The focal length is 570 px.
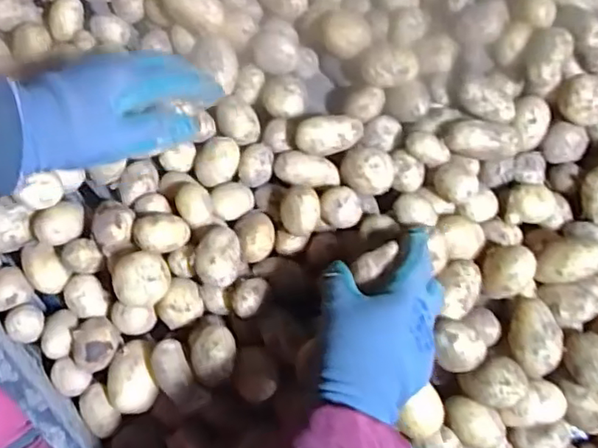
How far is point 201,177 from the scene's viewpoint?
0.553 m

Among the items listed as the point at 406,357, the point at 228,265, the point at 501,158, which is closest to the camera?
the point at 406,357

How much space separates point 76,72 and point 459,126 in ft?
1.099

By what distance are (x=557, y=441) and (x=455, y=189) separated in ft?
0.760

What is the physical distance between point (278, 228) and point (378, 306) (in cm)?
16.8

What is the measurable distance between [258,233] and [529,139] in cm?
28.0

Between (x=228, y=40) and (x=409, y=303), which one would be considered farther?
(x=228, y=40)

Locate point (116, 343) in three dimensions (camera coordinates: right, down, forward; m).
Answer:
(-0.163, 0.106, 0.513)

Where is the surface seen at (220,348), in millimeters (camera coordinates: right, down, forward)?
(-64, 101, 468)

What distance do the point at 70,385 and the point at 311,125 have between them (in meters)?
0.319

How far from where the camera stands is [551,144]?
572 mm

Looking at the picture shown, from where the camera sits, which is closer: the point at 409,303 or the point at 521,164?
the point at 409,303

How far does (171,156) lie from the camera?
558 millimetres

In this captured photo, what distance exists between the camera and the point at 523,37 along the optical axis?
55.7 cm

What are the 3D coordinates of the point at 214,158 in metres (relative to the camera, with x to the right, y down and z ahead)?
(-0.081, -0.064, 0.553)

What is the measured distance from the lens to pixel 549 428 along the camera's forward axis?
0.487 metres

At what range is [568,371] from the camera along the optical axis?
1.648 ft

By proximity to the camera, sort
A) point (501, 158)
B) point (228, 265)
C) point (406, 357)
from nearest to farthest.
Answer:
point (406, 357)
point (228, 265)
point (501, 158)

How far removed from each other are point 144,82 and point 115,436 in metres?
0.304

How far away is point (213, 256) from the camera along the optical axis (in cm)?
49.0

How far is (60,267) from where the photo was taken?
0.522m

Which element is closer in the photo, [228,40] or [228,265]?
[228,265]

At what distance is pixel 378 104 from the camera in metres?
0.566
